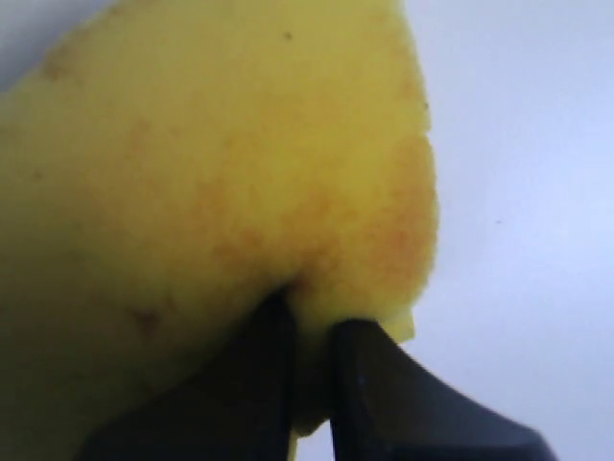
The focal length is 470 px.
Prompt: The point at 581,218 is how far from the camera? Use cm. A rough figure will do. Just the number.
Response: 14

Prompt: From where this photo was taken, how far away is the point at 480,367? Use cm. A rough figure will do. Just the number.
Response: 14

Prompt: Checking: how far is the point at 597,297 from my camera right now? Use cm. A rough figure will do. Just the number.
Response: 14

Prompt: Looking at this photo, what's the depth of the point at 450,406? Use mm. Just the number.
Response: 65

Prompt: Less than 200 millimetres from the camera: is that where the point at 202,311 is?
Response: yes

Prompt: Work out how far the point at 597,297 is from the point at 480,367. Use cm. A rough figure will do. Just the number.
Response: 4

